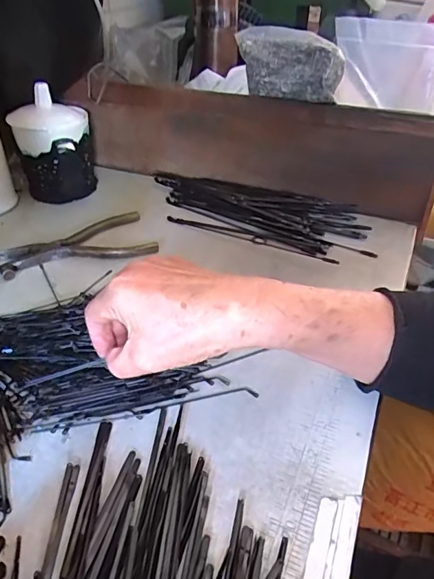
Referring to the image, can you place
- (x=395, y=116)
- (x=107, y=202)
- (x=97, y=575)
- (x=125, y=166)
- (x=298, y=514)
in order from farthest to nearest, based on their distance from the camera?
(x=125, y=166)
(x=107, y=202)
(x=395, y=116)
(x=298, y=514)
(x=97, y=575)

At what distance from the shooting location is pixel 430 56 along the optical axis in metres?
0.461

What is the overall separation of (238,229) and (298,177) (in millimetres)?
110

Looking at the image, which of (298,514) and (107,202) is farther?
(107,202)

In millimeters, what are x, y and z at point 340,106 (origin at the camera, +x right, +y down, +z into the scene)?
(134, -199, 505)

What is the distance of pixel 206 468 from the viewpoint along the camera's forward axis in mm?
290

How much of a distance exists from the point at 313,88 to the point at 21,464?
458mm

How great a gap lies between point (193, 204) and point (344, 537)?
394 mm

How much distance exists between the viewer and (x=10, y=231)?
1.695ft

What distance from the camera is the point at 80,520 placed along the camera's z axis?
262 millimetres

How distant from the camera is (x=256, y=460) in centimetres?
29.5

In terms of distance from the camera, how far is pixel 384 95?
548 mm

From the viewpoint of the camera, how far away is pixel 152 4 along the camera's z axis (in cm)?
91.1

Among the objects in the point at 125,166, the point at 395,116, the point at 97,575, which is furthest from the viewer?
the point at 125,166

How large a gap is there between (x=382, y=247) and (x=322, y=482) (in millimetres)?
284

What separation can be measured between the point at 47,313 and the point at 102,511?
194 mm

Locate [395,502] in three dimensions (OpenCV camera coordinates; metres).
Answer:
(0.250, 0.297, 0.656)

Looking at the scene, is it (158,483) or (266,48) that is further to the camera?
(266,48)

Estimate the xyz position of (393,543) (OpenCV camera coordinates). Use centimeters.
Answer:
(27.4, 39.3, 72.8)

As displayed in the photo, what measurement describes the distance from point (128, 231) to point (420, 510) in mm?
546

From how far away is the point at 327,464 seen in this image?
0.965ft

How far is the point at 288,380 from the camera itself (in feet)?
1.145

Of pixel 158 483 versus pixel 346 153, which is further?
pixel 346 153
